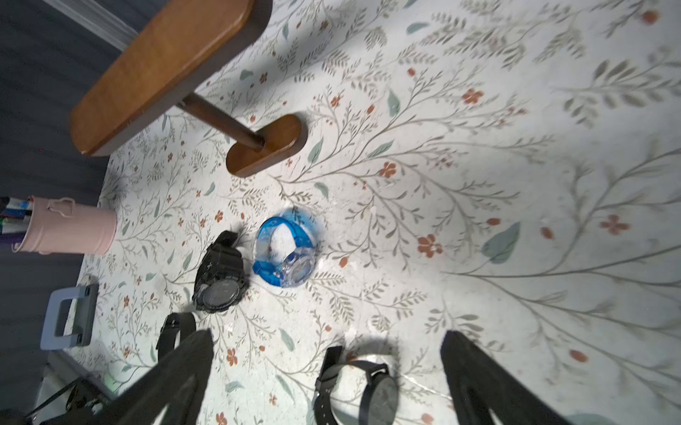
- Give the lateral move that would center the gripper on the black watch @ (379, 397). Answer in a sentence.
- The left-right offset of the black watch @ (379, 397) with respect to the end effector is 35 mm to the right.
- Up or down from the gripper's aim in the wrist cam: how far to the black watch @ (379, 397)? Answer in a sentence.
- Relative to where the jaws point in the wrist view, the black watch @ (379, 397) is 102 mm down.
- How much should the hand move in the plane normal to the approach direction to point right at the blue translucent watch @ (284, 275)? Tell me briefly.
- You'd move 44 mm to the left and 64 mm down.
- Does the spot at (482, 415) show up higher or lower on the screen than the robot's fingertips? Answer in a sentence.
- In the image, the spot at (482, 415) appears lower than the robot's fingertips.
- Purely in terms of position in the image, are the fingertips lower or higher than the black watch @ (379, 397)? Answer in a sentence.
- In the image, the fingertips appear higher than the black watch @ (379, 397).
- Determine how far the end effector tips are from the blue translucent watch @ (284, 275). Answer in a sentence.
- The gap between the jaw tips and the blue translucent watch @ (284, 275) is about 135 mm.
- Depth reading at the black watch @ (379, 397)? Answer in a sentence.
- From the lens, the black watch @ (379, 397) is about 171 mm away.
